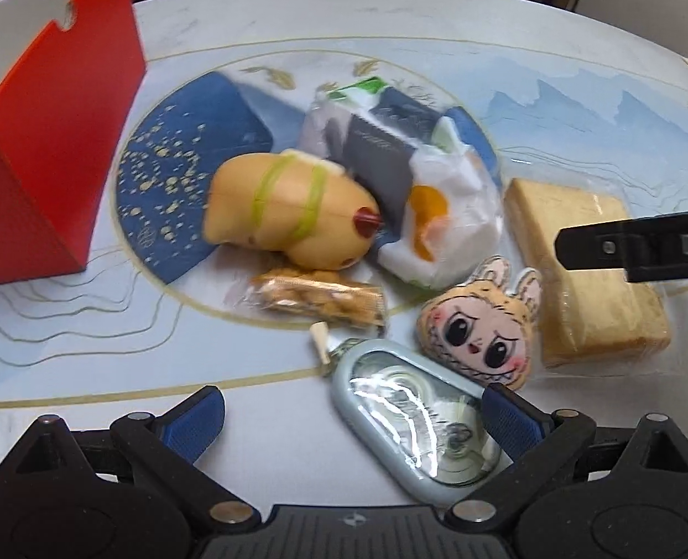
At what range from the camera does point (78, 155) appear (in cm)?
18.1

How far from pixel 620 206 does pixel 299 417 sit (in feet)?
0.708

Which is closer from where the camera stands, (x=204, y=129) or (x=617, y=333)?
(x=617, y=333)

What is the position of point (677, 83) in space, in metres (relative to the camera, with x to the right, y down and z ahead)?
(0.481, -0.294, 0.404)

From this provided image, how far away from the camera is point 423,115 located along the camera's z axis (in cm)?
17.0

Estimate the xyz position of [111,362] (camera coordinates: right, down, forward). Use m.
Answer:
(-0.106, 0.037, 0.164)

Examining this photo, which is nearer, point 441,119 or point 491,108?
point 441,119

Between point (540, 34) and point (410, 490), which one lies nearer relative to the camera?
point (410, 490)

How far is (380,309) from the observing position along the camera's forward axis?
173mm

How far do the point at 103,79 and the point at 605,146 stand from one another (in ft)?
1.218

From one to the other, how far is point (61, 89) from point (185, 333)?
14.0cm

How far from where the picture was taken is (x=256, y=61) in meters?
0.293

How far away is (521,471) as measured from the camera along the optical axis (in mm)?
69

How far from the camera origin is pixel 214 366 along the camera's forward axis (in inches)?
6.62

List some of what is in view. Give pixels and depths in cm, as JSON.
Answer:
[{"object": "tape dispenser", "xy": [416, 423], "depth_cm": 14.5}]

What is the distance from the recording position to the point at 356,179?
0.192 metres

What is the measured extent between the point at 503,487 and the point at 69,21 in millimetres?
267

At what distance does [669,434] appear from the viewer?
70 millimetres
